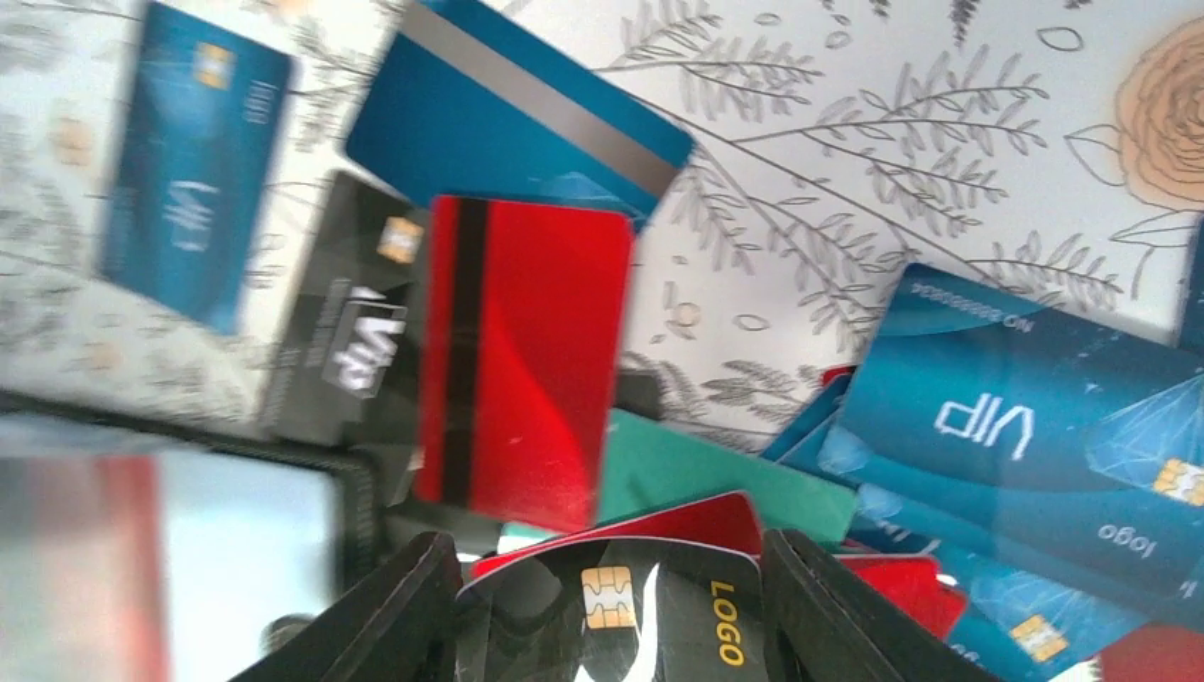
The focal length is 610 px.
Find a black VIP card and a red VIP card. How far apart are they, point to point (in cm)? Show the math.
Black VIP card: at (340, 401), depth ~ 18.2 cm
Red VIP card: at (528, 259), depth ~ 16.0 cm
Difference in the image plane ~ 7.1 cm
Depth difference = 18.2 - 16.0 = 2.2 cm
Total distance = sqrt(difference in the image plane**2 + depth difference**2) = sqrt(7.1**2 + 2.2**2) = 7.4 cm
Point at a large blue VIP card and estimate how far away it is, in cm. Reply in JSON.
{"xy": [210, 78], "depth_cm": 17.3}
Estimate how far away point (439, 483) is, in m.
0.18
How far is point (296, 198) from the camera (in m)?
0.17
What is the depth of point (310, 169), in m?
0.17
